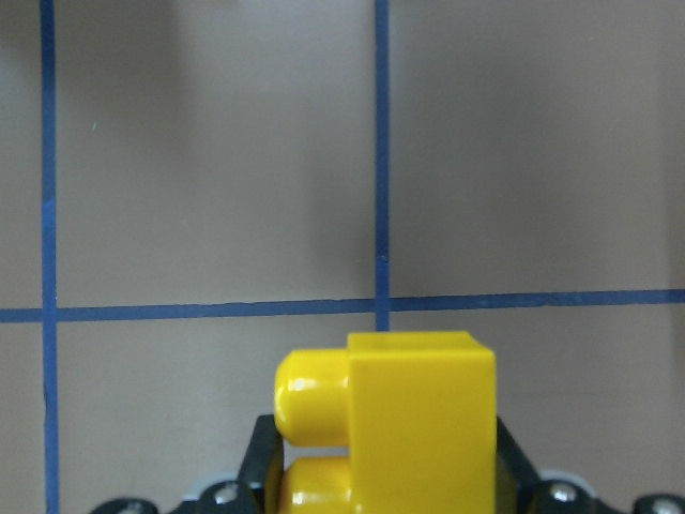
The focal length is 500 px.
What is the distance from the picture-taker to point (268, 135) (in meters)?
0.356

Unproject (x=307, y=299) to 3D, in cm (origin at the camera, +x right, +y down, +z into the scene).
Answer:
(-2.7, 2.9, 35.6)

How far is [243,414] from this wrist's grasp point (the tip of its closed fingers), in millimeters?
219

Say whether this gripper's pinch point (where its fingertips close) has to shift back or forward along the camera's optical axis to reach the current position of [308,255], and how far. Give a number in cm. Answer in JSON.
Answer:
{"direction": "forward", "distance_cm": 19.6}

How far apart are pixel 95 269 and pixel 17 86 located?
14.4 cm

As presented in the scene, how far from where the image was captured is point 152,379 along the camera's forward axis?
354 millimetres

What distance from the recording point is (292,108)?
1.171 ft

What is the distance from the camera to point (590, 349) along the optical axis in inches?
14.09

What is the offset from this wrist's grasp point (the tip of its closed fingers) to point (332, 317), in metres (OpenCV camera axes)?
(-0.022, -0.016, 0.196)

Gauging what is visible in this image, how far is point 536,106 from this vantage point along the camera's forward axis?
359mm

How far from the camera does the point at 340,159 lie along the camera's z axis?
35.7 cm

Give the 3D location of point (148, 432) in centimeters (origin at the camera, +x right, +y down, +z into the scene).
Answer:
(-14.1, 12.3, 35.4)

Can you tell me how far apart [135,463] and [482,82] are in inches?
14.53

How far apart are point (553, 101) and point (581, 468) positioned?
266 millimetres

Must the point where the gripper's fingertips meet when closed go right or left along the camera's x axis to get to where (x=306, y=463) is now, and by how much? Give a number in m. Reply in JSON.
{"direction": "left", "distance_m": 0.024}

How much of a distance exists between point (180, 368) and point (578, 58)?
36.4cm

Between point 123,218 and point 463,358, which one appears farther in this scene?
point 123,218

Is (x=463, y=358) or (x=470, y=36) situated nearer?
(x=463, y=358)

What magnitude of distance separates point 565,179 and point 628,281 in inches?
3.41

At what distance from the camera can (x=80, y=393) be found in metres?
0.353

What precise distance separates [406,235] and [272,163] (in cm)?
10.9

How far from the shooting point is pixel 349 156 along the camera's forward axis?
0.357 metres

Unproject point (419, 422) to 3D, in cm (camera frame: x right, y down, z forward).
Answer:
(1.9, 4.3, 13.1)

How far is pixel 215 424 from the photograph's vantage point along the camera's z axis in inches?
13.95
